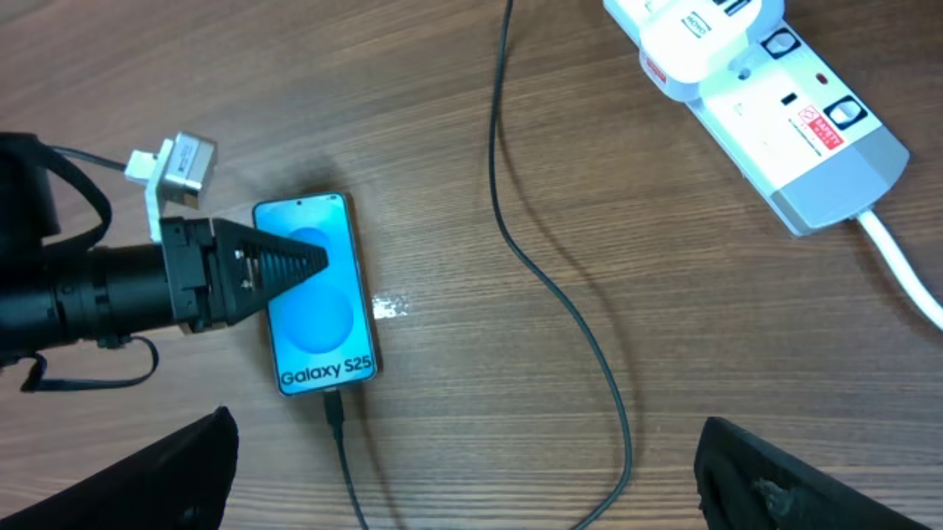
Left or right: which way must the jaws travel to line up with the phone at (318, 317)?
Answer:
left
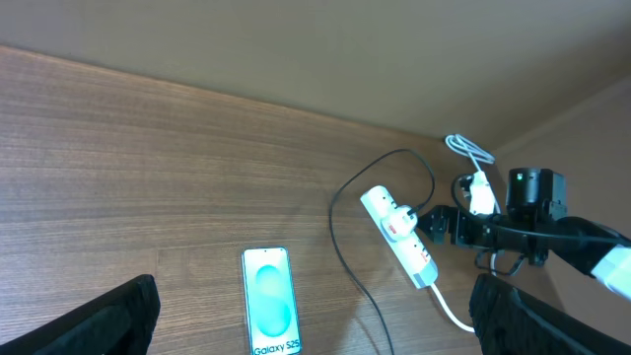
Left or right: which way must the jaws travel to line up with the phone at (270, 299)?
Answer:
left
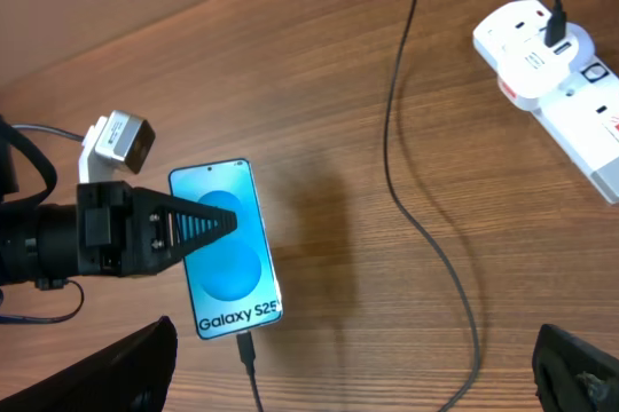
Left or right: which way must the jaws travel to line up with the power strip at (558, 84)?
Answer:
right
